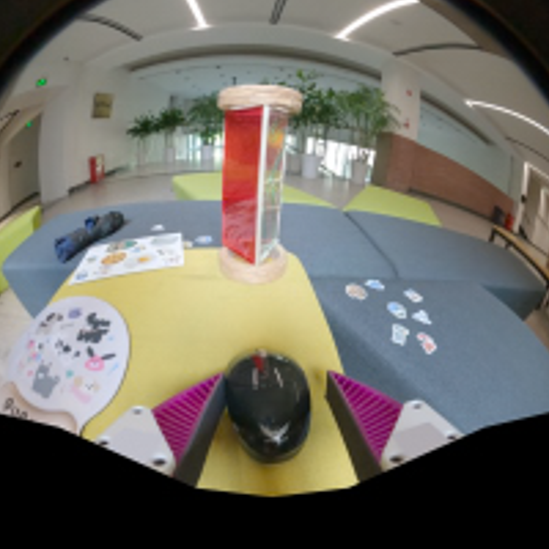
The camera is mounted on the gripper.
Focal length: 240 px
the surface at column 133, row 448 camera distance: 0.059 meters
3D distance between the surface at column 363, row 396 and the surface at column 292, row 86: 4.517 meters
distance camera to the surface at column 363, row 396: 0.110 meters
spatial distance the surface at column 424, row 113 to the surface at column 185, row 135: 6.155 meters
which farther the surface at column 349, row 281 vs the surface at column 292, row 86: the surface at column 292, row 86
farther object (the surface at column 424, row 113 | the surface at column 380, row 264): the surface at column 424, row 113
